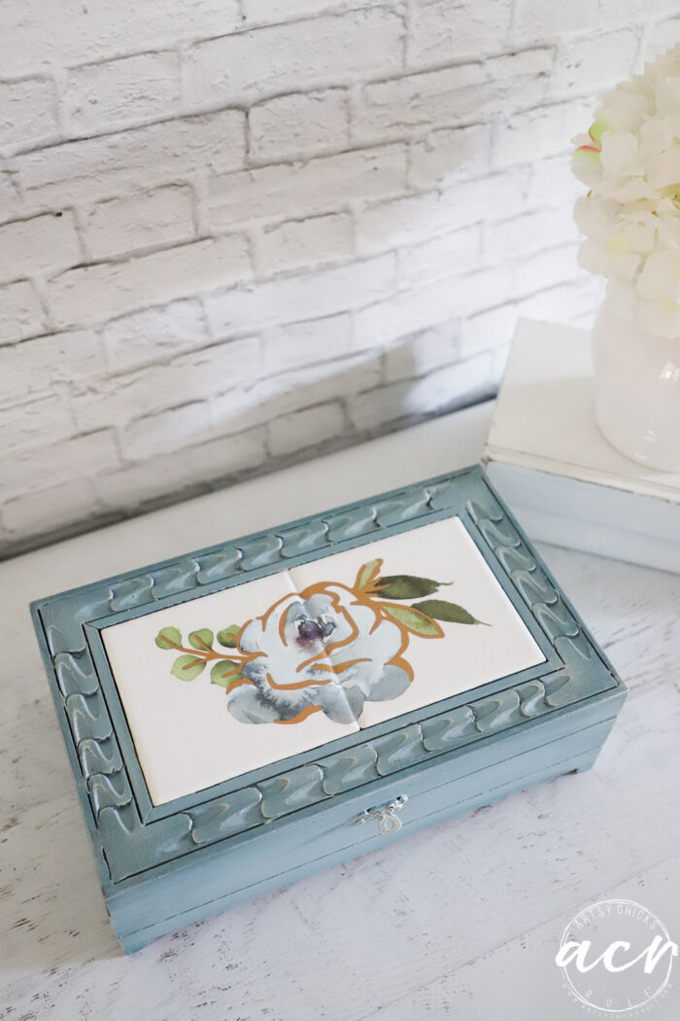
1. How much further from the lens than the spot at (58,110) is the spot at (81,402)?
It's 4.7 in farther away.
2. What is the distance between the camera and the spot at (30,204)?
I'd say 28.4 in.
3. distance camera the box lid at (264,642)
Roughly 29.1 in.
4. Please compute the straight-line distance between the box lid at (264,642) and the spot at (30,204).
I get 10.3 in.
